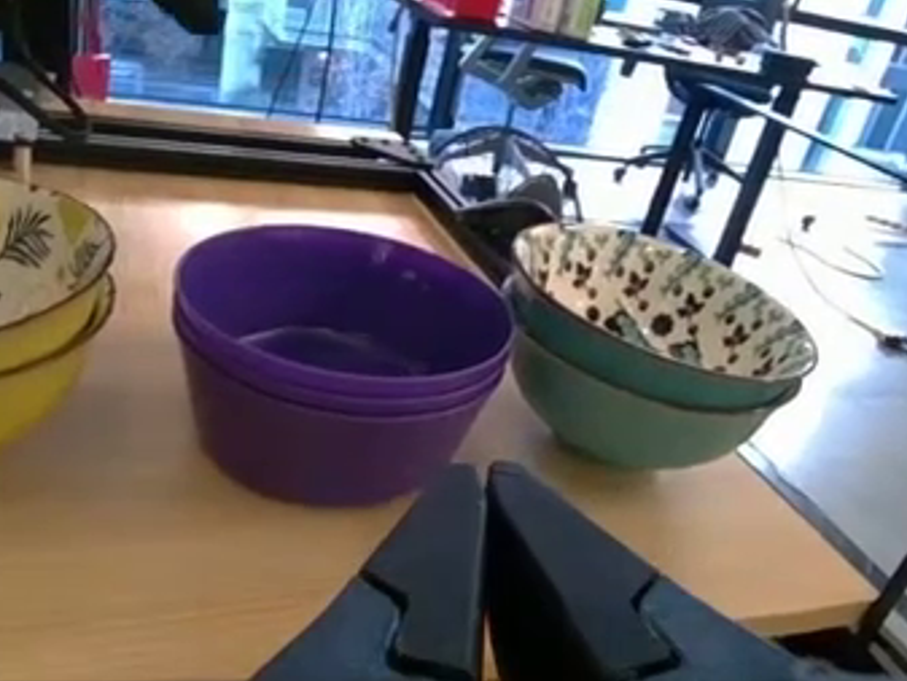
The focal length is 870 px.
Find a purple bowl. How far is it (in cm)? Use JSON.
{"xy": [327, 308], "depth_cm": 35.6}
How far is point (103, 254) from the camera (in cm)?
26.5
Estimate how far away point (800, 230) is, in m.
3.762
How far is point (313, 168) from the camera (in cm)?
71.2
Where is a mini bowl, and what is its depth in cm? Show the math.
Location: (633, 432)
Edge pixels: (520, 389), (752, 435)
Size in the image = √((752 − 520)² + (435 − 389)²) = 237 px
Physical size ≈ 8.6 cm
Distance from the camera = focal length × physical size ÷ size in the image = 870 × 8.6 ÷ 237 = 31.6 cm
